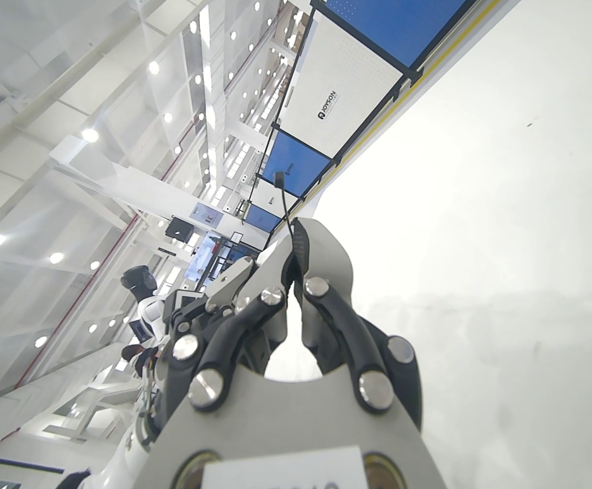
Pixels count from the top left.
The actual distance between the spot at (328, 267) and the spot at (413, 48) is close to 251 cm.
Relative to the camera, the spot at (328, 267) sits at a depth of 10 cm.
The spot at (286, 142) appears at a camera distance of 312 cm.
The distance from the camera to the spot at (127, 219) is 558 cm.
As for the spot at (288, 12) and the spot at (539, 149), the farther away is the spot at (288, 12).
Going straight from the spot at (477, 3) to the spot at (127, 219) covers 698 cm.
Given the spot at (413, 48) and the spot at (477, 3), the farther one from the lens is the spot at (413, 48).
